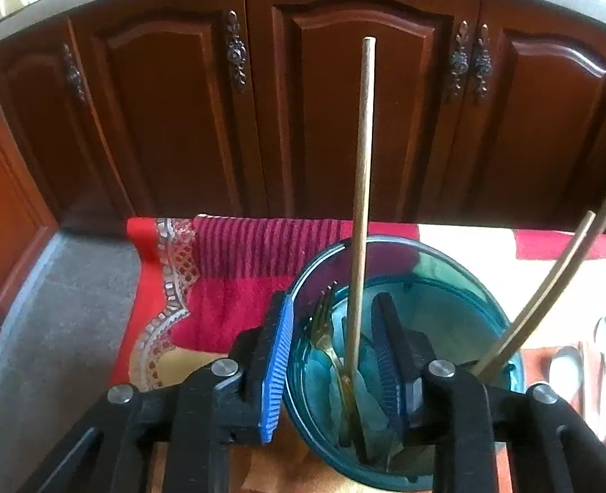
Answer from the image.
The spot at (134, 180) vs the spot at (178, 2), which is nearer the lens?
the spot at (178, 2)
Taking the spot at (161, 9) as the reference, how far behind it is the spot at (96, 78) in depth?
11.5 cm
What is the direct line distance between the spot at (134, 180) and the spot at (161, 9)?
45.8 cm
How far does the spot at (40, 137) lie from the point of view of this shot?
73.1 cm
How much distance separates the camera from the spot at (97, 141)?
72.9 cm
